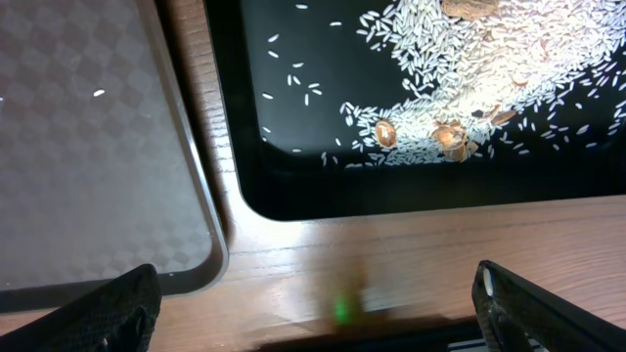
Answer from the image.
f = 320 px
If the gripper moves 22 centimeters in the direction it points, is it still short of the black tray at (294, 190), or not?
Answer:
No
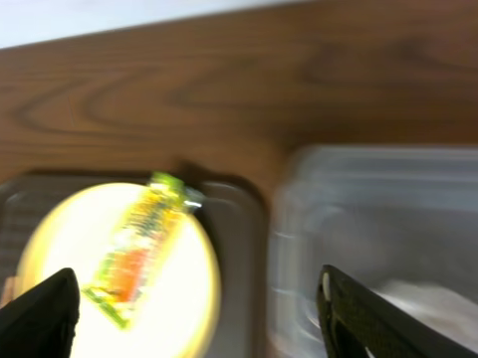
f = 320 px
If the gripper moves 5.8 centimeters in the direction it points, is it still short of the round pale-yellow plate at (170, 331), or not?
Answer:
Yes
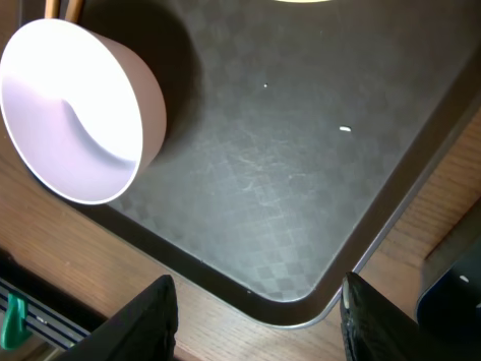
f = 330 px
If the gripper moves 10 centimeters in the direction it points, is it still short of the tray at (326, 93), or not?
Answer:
Yes
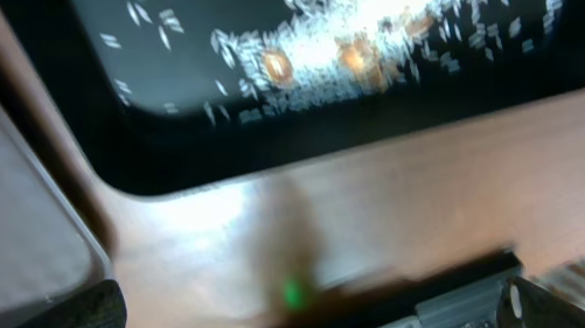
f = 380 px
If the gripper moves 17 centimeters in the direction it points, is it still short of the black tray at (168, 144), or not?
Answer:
No
